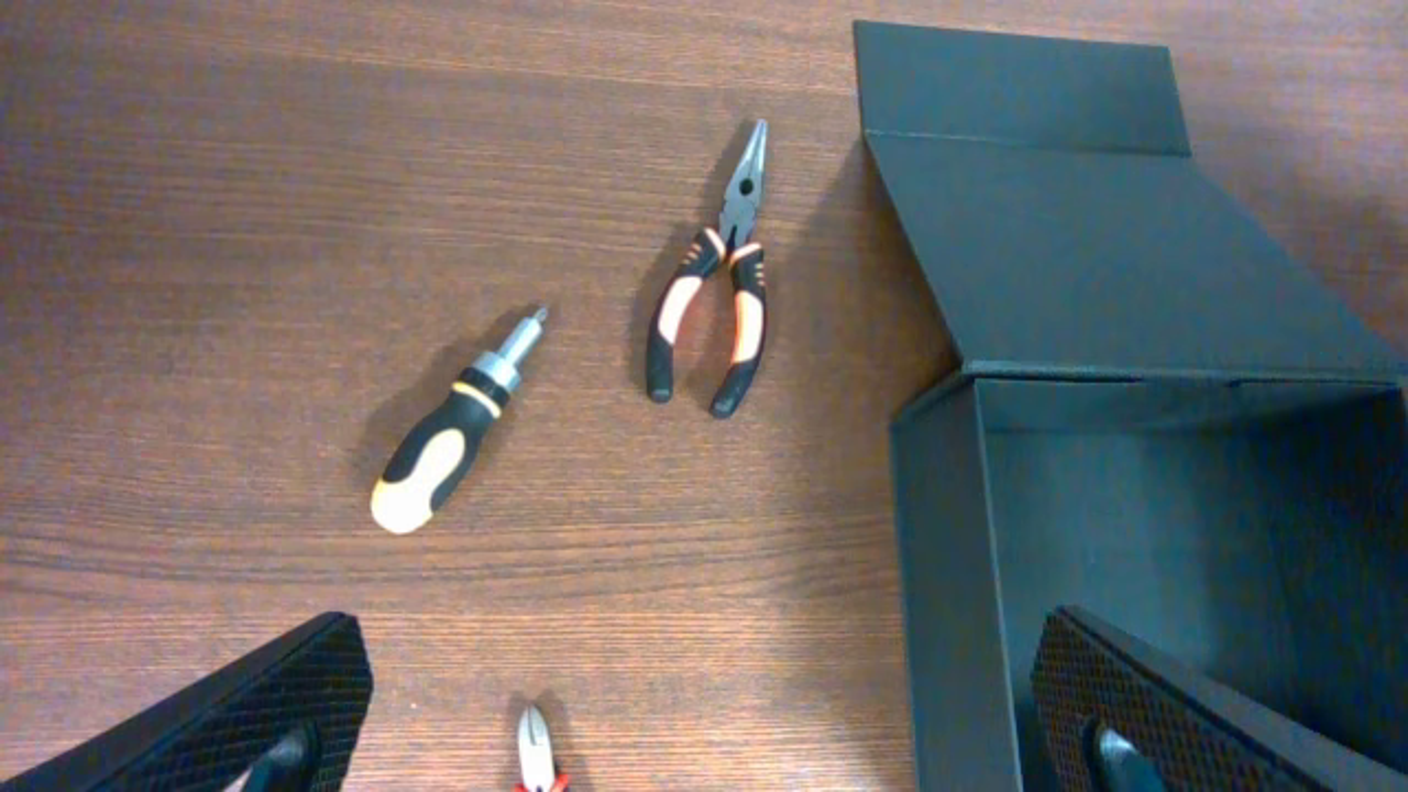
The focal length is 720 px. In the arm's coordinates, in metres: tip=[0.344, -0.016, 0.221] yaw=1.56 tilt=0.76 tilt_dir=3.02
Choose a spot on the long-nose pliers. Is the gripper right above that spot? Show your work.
Long-nose pliers: at (720, 245)
Going straight down, the gripper lands at: (647, 626)
Gap right in the picture ~ 0.029 m
Gap up in the picture ~ 0.178 m
Picture right, in the arm's axes = (cos(yaw), sin(yaw)) = (cos(1.56), sin(1.56)) = (0.011, 1.000)
Picture up, in the arm's axes = (-sin(yaw), cos(yaw)) = (-1.000, 0.011)
Move = gap right * picture right + gap up * picture up = 0.029 * (0.011, 1.000) + 0.178 * (-1.000, 0.011) = (-0.178, 0.031) m
New position = tip + move = (0.344, -0.016) + (-0.178, 0.031) = (0.166, 0.015) m
Length of the move = sqrt((-0.178)**2 + 0.031**2) = 0.181 m
Lined up (within 0.02 m)? 0.181 >= 0.02, so no
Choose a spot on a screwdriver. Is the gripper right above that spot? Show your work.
Screwdriver: at (432, 460)
Going straight down, the gripper lands at: (647, 626)
Gap right in the picture ~ -0.092 m
Gap up in the picture ~ 0.064 m
Picture right, in the arm's axes = (cos(yaw), sin(yaw)) = (cos(1.56), sin(1.56)) = (0.011, 1.000)
Picture up, in the arm's axes = (-sin(yaw), cos(yaw)) = (-1.000, 0.011)
Move = gap right * picture right + gap up * picture up = -0.092 * (0.011, 1.000) + 0.064 * (-1.000, 0.011) = (-0.065, -0.091) m
New position = tip + move = (0.344, -0.016) + (-0.065, -0.091) = (0.279, -0.107) m
Length of the move = sqrt((-0.065)**2 + (-0.091)**2) = 0.112 m
Lined up (within 0.02 m)? 0.112 >= 0.02, so no
